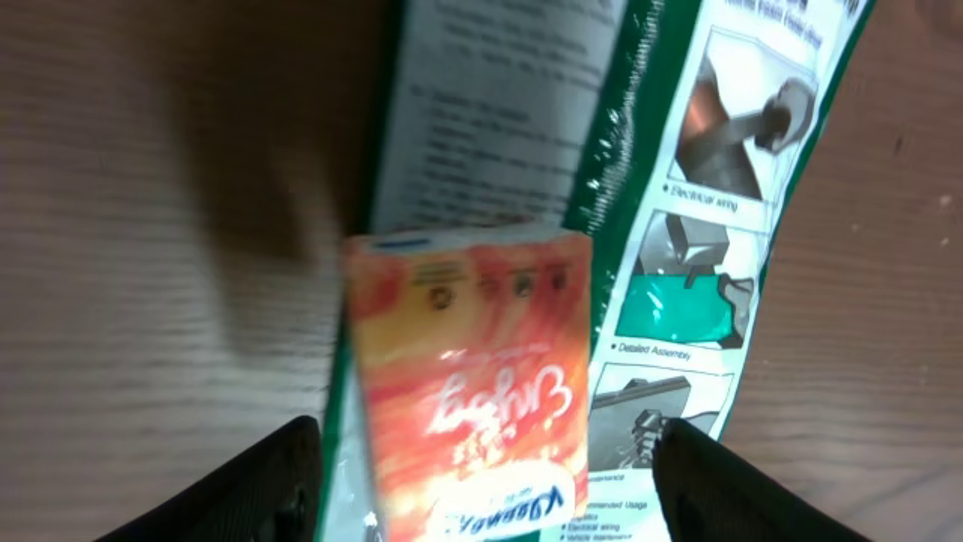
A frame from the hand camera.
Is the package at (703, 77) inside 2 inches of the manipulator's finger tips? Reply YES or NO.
NO
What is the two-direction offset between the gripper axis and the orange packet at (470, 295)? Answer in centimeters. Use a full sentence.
The alignment correction needed for the orange packet at (470, 295) in the end effector's frame is 0.2 centimeters left and 2.5 centimeters up.
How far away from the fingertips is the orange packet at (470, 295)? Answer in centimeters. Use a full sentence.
The gap between the jaw tips and the orange packet at (470, 295) is about 2.9 centimeters.
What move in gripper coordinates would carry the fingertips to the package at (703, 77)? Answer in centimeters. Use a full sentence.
The hand-frame displacement from the fingertips to the package at (703, 77) is 5.8 centimeters right, 6.2 centimeters up and 6.6 centimeters forward.
